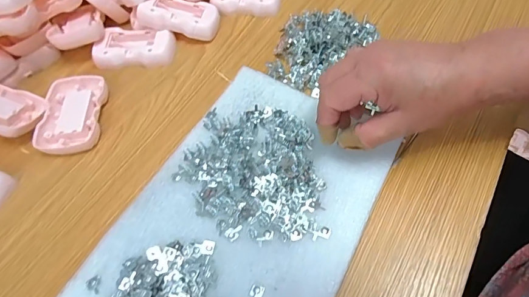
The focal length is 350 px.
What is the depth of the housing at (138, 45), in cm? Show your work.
Edge pixels: (92, 47), (175, 47)
Real span ≈ 9.5 cm
Span in pixels = 175 − 92 = 83 px
Distance = focal length × real span ÷ span in pixels = 350 × 9.5 ÷ 83 = 40.1 cm
